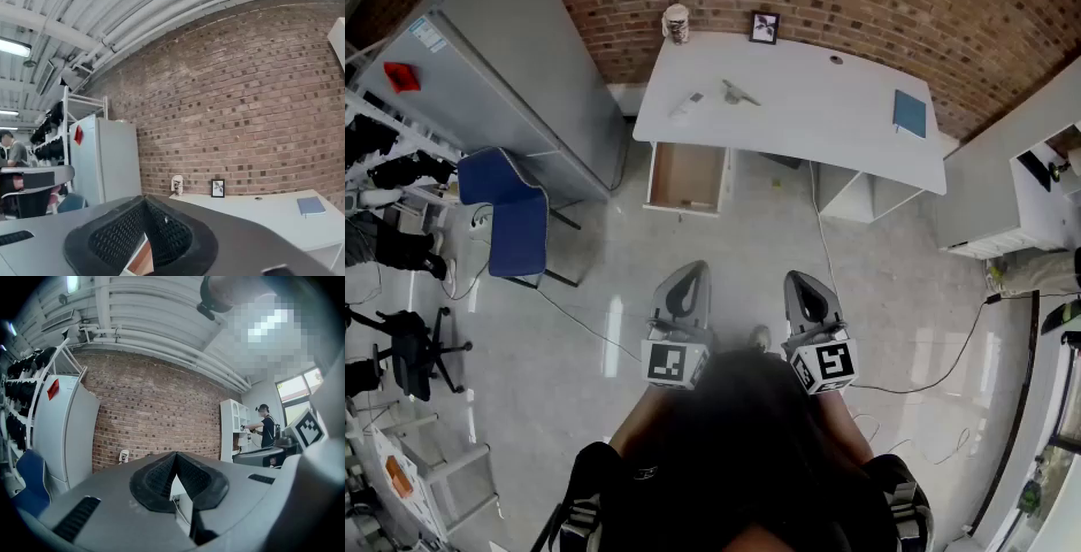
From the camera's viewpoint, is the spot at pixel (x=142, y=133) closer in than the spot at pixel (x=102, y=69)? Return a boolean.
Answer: true
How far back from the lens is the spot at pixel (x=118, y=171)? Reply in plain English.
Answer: It's 1.05 m away.
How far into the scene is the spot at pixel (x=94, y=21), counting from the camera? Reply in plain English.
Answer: It's about 1.07 m away.
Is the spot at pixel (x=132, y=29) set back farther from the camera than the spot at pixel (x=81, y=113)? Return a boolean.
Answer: false
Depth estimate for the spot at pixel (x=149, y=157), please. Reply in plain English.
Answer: Maybe 1.35 m.
